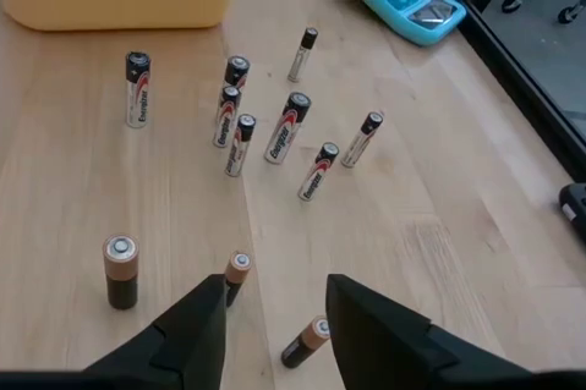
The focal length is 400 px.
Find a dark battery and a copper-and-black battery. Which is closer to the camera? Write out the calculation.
Dark battery: pixel (137, 60), depth ≈ 22.4 cm
Copper-and-black battery: pixel (121, 252), depth ≈ 15.4 cm
Comparison: 15.4 < 22.4
Closer to the camera: copper-and-black battery
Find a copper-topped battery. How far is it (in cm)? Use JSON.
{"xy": [239, 267], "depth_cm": 16.9}
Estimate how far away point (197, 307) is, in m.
0.083
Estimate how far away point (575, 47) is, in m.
2.746
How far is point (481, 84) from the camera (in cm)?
40.2
